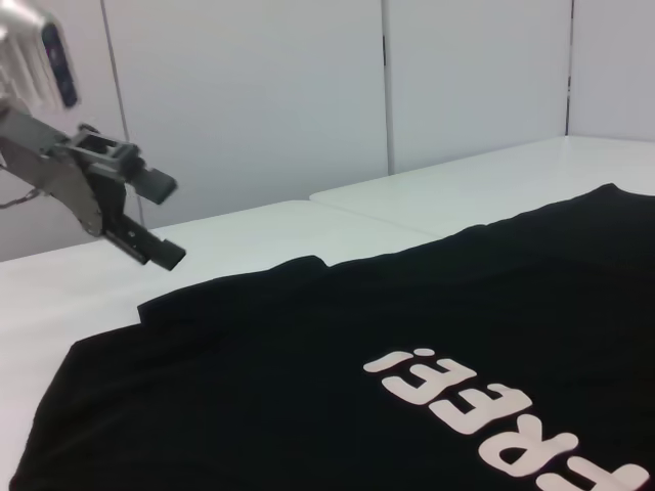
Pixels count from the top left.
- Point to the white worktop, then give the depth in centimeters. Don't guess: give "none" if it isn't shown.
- (255, 231), 76.2 centimeters
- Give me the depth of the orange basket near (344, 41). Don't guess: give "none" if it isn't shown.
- none
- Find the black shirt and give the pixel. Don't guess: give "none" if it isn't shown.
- (307, 378)
